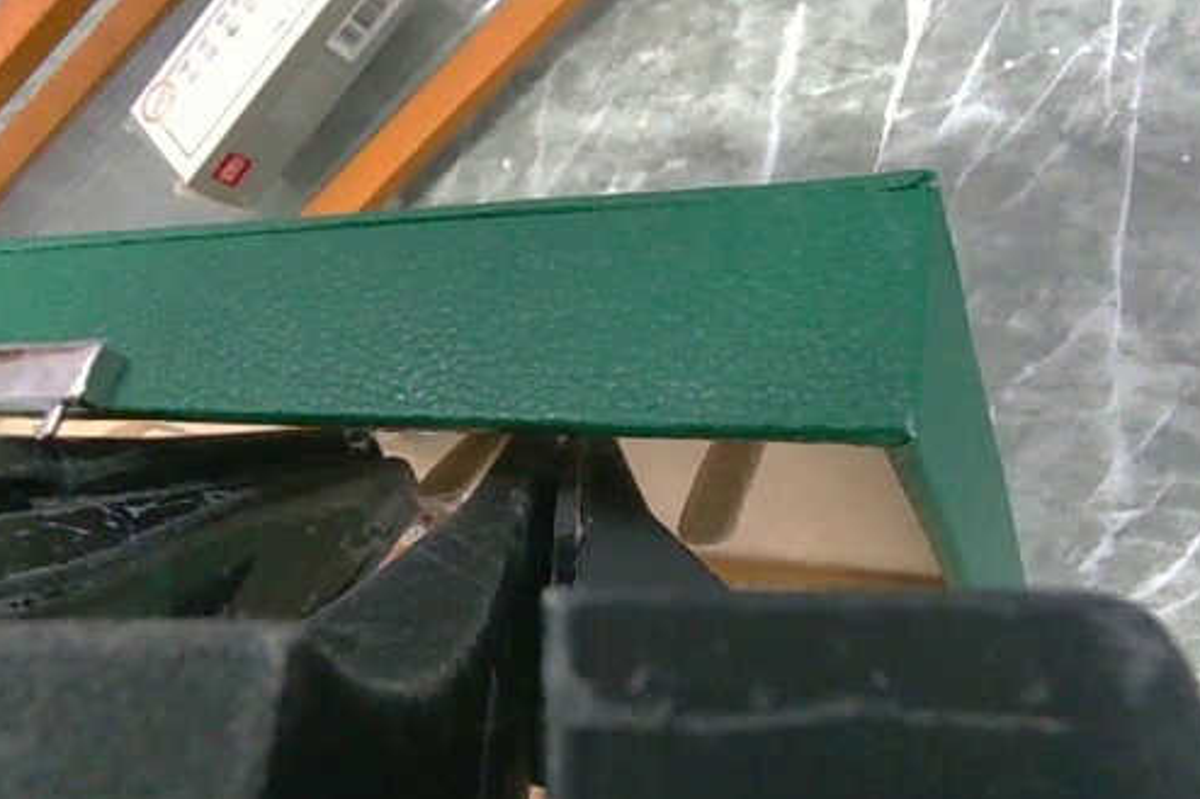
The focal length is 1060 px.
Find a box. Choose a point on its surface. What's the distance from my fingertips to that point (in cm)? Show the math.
Where the fingertips would meet: at (570, 455), depth ≈ 14.9 cm
Box: at (287, 35), depth ≈ 38.2 cm
Forward = object depth - fingertip depth = 38.2 - 14.9 = 23.3 cm
Right of the fingertips ≈ -11.2 cm
Down from the fingertips ≈ -12.3 cm
Total distance = sqrt(forward^2 + right^2 + down^2) = sqrt(23.3^2 + (-11.2)^2 + (-12.3)^2) = 28.6 cm
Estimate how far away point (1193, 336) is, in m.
0.284
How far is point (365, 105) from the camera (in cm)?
41.3
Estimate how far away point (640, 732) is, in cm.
3.1
